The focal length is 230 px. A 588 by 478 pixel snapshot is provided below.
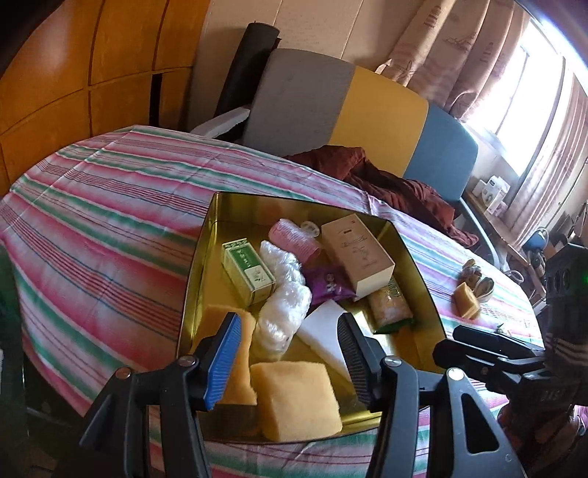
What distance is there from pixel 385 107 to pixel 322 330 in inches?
38.69

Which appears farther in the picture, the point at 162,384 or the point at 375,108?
the point at 375,108

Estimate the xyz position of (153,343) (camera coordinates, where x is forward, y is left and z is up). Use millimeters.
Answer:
(182, 134, -85)

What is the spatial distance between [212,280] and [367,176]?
556mm

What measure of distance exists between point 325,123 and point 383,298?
2.793 ft

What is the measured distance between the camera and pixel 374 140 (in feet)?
2.778

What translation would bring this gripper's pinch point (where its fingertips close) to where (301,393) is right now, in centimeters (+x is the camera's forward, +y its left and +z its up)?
(1.3, -1.0, -6.4)

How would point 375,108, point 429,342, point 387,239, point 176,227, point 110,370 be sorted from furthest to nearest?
point 375,108
point 387,239
point 176,227
point 429,342
point 110,370

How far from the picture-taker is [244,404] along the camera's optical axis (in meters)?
0.133

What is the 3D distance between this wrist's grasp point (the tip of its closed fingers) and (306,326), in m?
0.093

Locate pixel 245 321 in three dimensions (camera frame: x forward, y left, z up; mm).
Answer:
(165, 33, -49)

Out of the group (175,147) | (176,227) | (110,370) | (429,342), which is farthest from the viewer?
(175,147)

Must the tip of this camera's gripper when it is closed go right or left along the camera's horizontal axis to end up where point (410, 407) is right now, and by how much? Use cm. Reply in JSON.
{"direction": "right", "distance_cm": 3.8}

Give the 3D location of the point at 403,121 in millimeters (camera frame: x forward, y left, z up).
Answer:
(776, -506, 601)

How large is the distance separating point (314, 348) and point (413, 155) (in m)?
1.007

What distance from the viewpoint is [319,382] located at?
157mm

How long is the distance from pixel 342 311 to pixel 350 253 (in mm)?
68

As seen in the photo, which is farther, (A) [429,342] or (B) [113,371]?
(A) [429,342]

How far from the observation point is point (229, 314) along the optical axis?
0.379 ft

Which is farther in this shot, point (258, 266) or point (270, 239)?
point (270, 239)

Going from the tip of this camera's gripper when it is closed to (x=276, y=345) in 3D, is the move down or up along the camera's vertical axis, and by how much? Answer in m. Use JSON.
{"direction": "down", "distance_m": 0.044}

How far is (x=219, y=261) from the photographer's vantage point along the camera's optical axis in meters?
0.270

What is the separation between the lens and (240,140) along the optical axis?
94.4 cm

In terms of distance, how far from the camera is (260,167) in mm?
450

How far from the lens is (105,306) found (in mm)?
185

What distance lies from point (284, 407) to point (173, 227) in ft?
0.874

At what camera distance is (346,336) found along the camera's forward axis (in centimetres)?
10.4
